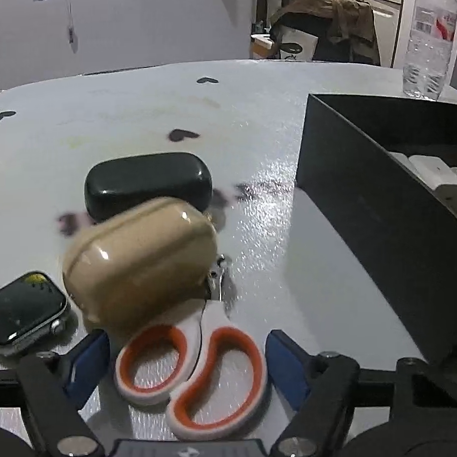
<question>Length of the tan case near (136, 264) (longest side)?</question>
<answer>I make the tan case near (136, 264) about 2.8 inches.</answer>
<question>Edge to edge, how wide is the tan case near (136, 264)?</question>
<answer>The tan case near (136, 264): about 1.9 inches.</answer>
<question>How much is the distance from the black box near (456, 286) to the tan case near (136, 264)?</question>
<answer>The distance is about 5.6 inches.</answer>
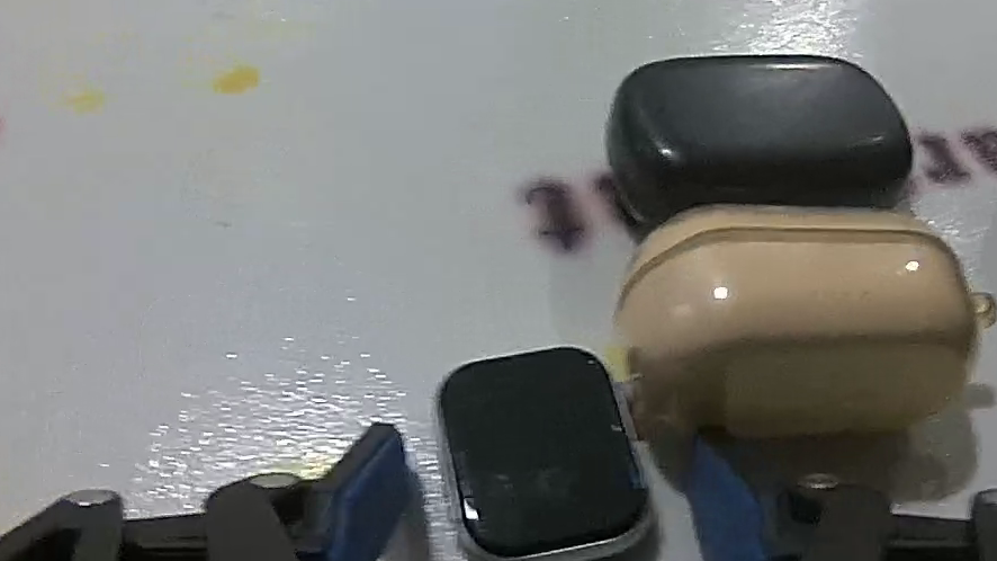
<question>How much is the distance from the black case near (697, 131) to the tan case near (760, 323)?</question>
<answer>The distance is about 2.5 inches.</answer>
